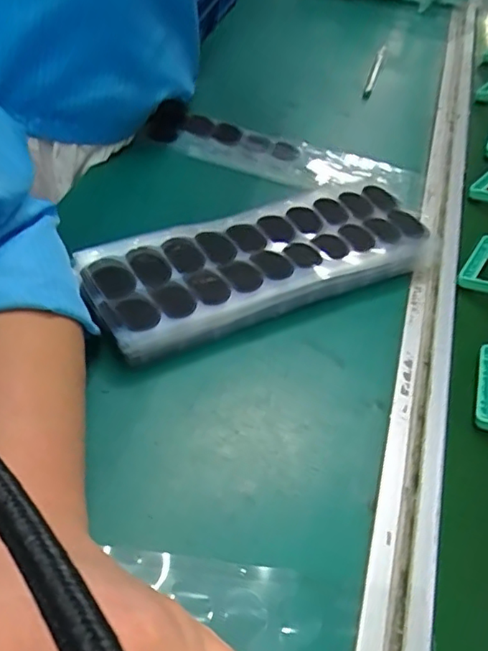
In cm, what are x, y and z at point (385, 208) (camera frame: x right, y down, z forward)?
(12.0, -9.7, 51.9)

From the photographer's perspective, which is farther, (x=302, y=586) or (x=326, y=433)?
(x=326, y=433)

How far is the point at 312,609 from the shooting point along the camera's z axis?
282 mm

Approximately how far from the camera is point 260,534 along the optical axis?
308 millimetres

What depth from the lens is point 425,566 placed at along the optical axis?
316 millimetres

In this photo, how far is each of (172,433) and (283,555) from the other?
0.100 m

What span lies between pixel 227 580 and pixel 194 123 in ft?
1.596

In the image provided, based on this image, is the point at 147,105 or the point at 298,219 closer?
the point at 298,219

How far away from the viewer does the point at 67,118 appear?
1.651 feet

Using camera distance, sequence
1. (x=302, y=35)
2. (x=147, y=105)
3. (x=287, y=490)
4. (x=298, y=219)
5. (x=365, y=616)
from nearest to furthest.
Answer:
(x=365, y=616)
(x=287, y=490)
(x=298, y=219)
(x=147, y=105)
(x=302, y=35)

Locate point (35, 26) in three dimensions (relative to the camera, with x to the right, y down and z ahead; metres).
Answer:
(-0.161, -0.225, 0.455)

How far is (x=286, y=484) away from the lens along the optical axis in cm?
33.6

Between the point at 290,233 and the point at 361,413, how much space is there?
163 mm

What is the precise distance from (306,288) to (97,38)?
0.260 metres

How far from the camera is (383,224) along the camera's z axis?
50.4cm

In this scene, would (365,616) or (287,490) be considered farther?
(287,490)

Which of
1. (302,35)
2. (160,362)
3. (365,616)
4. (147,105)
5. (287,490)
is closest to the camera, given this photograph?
(365,616)

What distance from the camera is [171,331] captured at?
379 mm

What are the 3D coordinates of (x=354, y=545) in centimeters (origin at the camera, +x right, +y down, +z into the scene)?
(6.2, 12.5, 31.3)

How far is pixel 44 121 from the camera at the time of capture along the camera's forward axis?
49.7cm

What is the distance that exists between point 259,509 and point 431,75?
70.5 cm

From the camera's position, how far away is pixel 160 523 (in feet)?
0.995

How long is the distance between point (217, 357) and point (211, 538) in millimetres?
135
